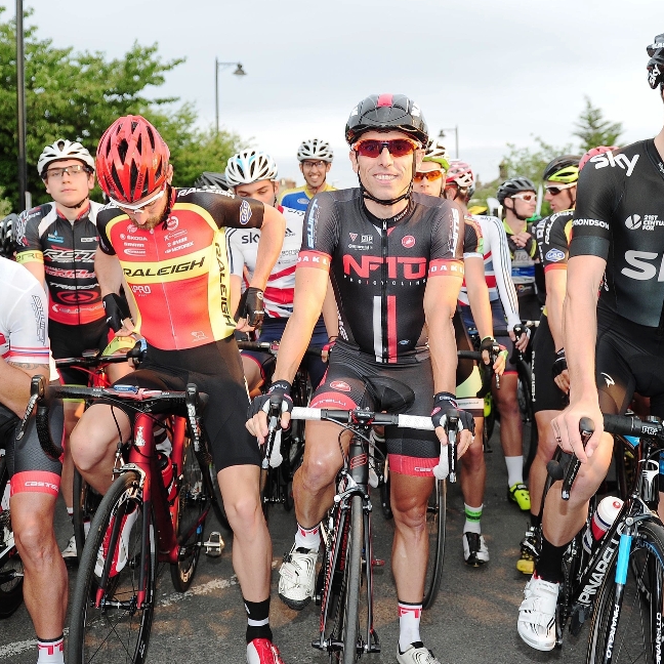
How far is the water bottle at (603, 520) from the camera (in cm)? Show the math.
Endpoints: (617, 497), (584, 550)
True span: about 25.9 cm
Span in the image = sqrt((617 - 584)^2 + (550 - 497)^2) = 62 px
Focal length: about 770 px
Distance = focal length * true span / span in the image = 770 * 25.9 / 62 = 321.7 cm
